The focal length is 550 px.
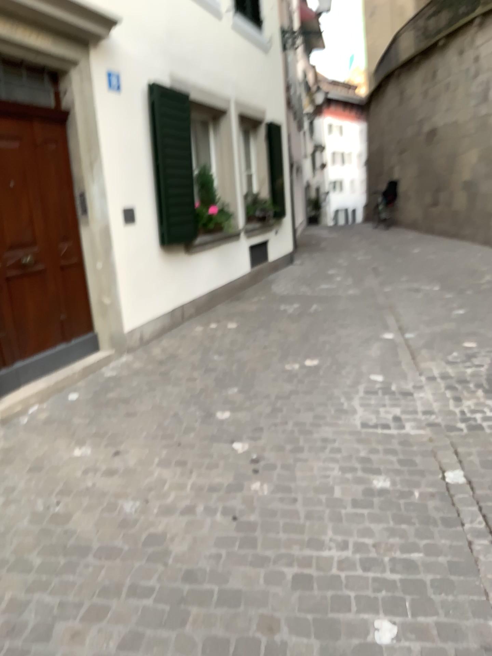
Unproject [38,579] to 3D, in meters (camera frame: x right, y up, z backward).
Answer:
(-0.82, -0.99, -2.16)

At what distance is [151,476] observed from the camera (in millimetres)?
2877

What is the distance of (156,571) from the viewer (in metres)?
2.17

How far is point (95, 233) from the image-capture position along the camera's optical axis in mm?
4602

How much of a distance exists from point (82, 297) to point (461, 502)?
3323mm

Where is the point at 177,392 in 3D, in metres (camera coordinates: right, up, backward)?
(-0.51, -0.48, -4.04)

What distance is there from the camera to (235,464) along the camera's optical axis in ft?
9.80

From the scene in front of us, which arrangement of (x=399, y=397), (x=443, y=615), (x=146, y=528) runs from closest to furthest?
(x=443, y=615)
(x=146, y=528)
(x=399, y=397)

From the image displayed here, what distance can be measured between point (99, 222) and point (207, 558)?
317cm

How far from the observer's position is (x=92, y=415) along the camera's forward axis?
3.69 m

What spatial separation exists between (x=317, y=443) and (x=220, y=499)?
0.78 m

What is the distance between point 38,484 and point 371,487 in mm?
1694

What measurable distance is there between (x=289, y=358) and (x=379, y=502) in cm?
220

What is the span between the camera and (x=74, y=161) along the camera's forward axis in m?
4.42

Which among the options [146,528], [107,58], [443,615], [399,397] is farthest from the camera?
[107,58]

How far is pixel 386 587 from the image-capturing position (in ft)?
6.72

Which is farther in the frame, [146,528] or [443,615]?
[146,528]

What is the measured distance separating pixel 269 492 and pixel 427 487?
2.54 ft

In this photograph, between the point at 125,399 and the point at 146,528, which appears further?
the point at 125,399

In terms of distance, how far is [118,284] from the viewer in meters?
4.90

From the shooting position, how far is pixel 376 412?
356 cm

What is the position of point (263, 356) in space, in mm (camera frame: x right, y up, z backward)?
(147, -261, -4789)

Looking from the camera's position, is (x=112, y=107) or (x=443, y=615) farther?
(x=112, y=107)
